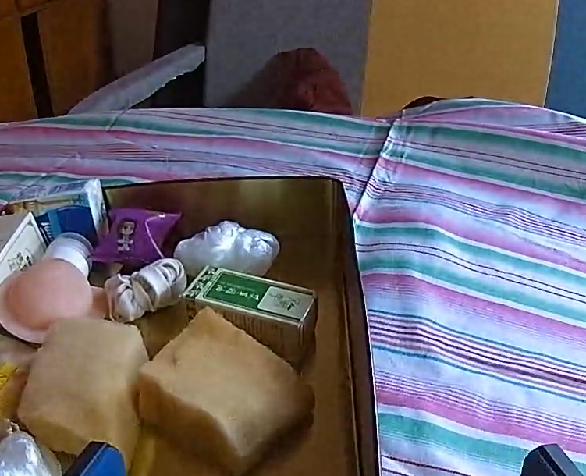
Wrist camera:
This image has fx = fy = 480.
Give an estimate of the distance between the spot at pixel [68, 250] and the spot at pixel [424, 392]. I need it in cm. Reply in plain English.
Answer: Taking depth into account, the spot at pixel [68, 250] and the spot at pixel [424, 392] are 23.7 centimetres apart.
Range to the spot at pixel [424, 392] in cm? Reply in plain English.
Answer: From the lens, the spot at pixel [424, 392] is about 24.3 centimetres away.
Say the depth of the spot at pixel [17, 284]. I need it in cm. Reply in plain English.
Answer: The estimated depth of the spot at pixel [17, 284] from the camera is 26.3 centimetres.
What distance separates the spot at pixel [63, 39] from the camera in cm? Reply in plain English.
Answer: In camera coordinates, the spot at pixel [63, 39] has a depth of 115.9 centimetres.
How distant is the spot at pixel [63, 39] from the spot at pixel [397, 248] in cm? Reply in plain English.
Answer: The segment joining the spot at pixel [397, 248] and the spot at pixel [63, 39] has a length of 122.8 centimetres.
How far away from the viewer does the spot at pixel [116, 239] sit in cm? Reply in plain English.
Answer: The distance from the camera to the spot at pixel [116, 239] comes out to 31.5 centimetres.
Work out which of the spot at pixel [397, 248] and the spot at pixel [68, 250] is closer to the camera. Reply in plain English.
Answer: Of the spot at pixel [397, 248] and the spot at pixel [68, 250], the camera is closer to the spot at pixel [68, 250].
